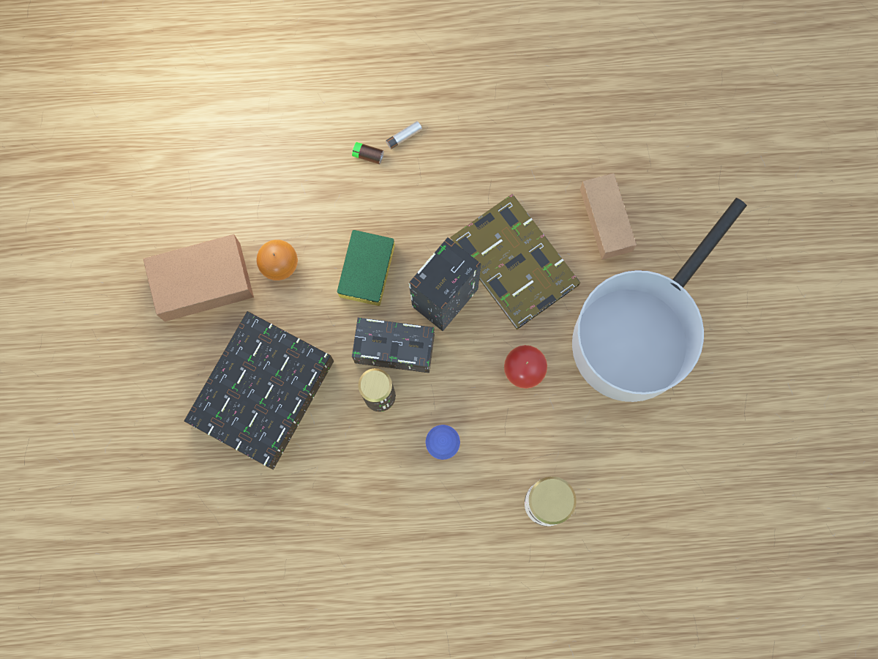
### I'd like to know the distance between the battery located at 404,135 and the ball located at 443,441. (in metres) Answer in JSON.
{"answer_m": 0.54}

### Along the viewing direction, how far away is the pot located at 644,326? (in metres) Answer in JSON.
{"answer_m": 1.96}

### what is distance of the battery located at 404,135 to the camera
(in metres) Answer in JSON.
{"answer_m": 2.01}

